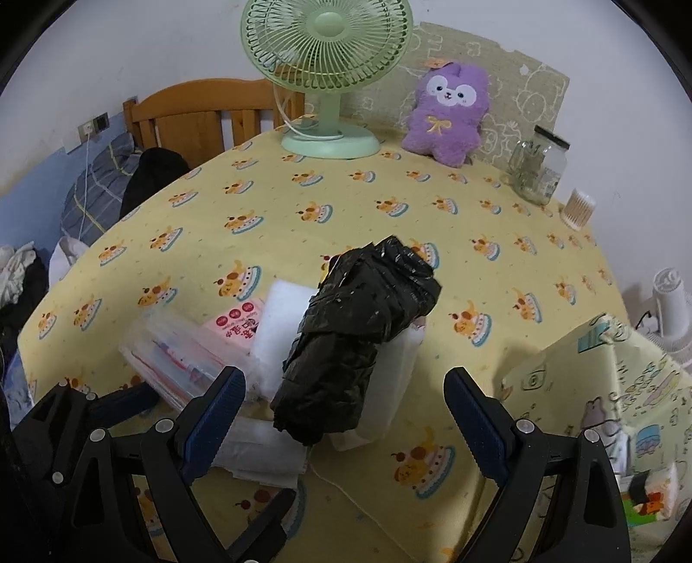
farthest of point [144, 303] and point [193, 143] = point [193, 143]
point [360, 524] distance from viewpoint (centimeters) = 10
farther from viewpoint point [355, 130] vs point [255, 341] = point [355, 130]
camera-to-point [471, 266] distance (centimeters) = 24
Euclidean point [355, 130]–point [471, 266] (centimeters) = 35
depth to point [444, 284] (centimeters) = 22
